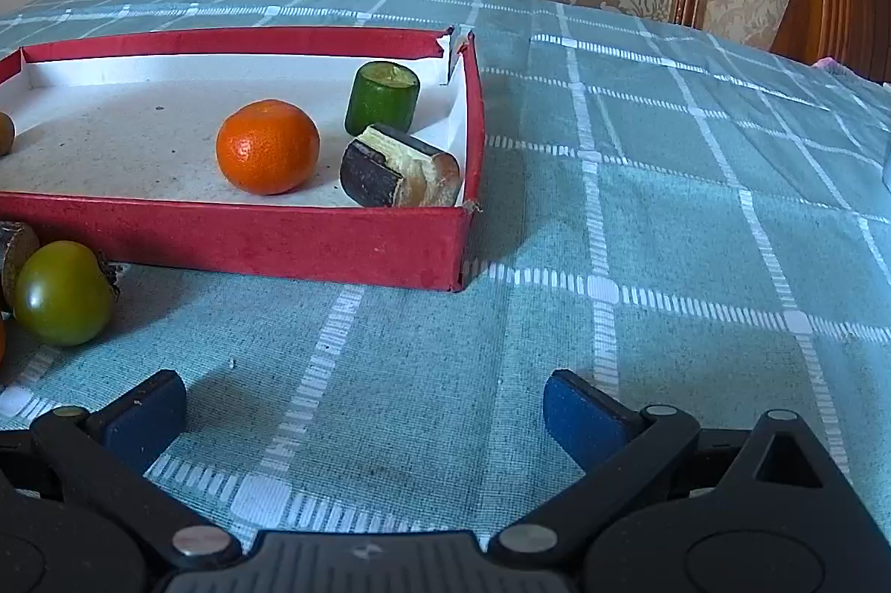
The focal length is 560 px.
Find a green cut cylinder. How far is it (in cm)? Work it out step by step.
Position in the image: (385, 89)
Opposite edges: (350, 94), (414, 108)
Size in pixels = sqrt((414 - 350)**2 + (108 - 94)**2) = 66 px
Physical size ~ 3.2 cm
Distance = focal length * physical size / size in pixels = 560 * 3.2 / 66 = 27.2 cm
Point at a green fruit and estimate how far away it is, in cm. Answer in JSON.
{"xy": [67, 293], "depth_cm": 15.5}
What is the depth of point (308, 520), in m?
0.125
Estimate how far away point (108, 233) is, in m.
0.187
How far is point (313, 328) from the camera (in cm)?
17.8
